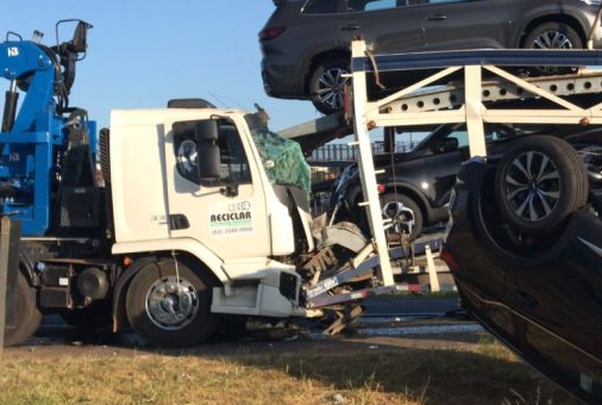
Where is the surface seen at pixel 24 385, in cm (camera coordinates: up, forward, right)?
(-146, 857, -221)

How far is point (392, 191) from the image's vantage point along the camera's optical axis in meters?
12.2

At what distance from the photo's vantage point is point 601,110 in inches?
424

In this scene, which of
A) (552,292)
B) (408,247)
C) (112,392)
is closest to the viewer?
(552,292)

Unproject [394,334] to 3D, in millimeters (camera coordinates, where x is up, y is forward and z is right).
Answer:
(-1470, 11771, 1044)

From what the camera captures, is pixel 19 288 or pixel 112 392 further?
pixel 19 288

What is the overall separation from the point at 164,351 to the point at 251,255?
1.34 metres

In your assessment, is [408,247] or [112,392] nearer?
[112,392]

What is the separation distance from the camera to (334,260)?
446 inches

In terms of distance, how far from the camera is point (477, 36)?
41.3ft

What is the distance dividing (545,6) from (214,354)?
18.6 ft

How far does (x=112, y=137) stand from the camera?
11.4 m

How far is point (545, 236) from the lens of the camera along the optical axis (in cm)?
659

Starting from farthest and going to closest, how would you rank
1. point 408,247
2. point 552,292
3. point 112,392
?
point 408,247, point 112,392, point 552,292

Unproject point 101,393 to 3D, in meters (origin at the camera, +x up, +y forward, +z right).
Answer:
(-1.48, 8.25, -1.54)

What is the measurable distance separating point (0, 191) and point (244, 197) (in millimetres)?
2921

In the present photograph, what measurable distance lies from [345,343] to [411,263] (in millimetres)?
1080

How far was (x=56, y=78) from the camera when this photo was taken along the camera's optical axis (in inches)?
489

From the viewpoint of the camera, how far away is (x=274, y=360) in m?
9.47

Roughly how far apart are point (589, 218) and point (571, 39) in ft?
22.0

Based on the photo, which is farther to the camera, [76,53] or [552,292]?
[76,53]

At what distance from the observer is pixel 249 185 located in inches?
437

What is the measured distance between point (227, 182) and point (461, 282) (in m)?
4.28
